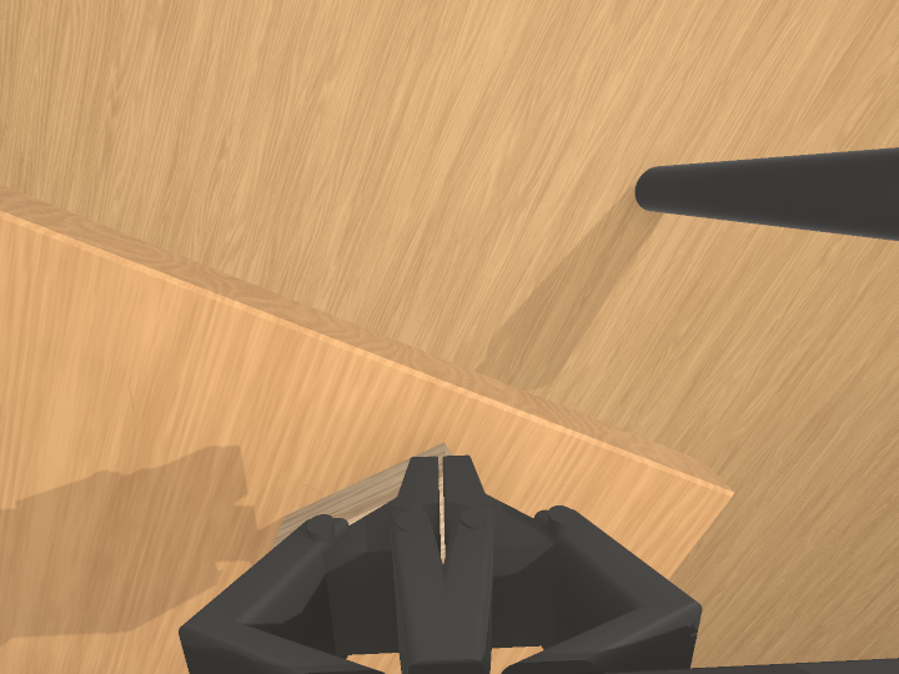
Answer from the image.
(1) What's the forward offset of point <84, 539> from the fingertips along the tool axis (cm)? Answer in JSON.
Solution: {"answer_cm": 8.7}
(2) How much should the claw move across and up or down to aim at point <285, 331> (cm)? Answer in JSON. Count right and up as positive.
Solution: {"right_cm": -6.2, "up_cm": 1.6}
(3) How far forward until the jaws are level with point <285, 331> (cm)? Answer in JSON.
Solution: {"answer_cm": 8.6}
